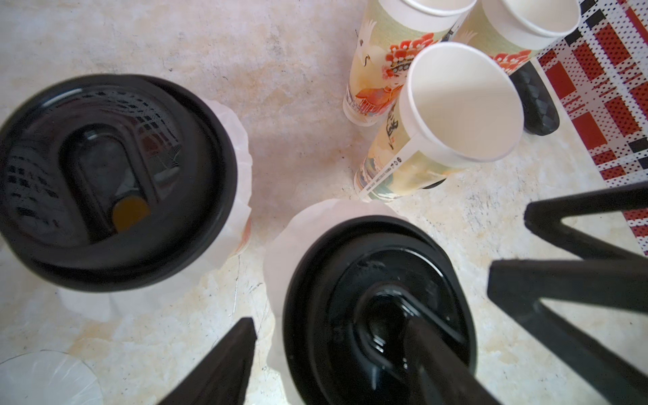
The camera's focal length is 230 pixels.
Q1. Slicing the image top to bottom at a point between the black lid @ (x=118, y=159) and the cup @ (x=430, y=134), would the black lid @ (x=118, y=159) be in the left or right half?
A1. left

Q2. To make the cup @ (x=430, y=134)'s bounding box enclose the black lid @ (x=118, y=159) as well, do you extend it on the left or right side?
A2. left

